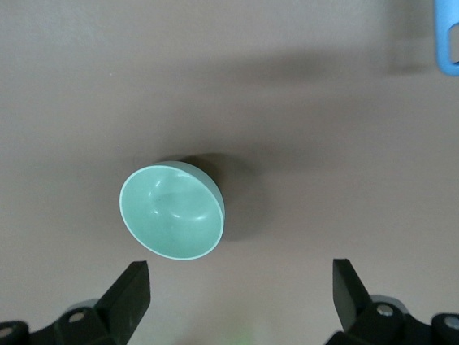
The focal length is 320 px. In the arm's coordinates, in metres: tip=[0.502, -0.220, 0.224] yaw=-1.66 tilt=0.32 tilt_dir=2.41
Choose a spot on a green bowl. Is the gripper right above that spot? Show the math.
Green bowl: pixel (172, 211)
Where the gripper would land: (287, 132)
Error right in the picture ≈ -0.156 m
Error up in the picture ≈ -0.118 m
Picture right, in the arm's axes = (cos(yaw), sin(yaw)) = (cos(-1.66), sin(-1.66)) = (-0.089, -0.996)
Picture up, in the arm's axes = (-sin(yaw), cos(yaw)) = (0.996, -0.089)
Move = error right × picture right + error up × picture up = -0.156 × (-0.089, -0.996) + (-0.118) × (0.996, -0.089) = (-0.104, 0.166) m
New position = tip + move = (0.502, -0.220) + (-0.104, 0.166) = (0.398, -0.054) m
Length of the move = √((-0.104)² + 0.166²) = 0.196 m
Lined up (within 0.02 m)? 0.196 ≥ 0.02, so no
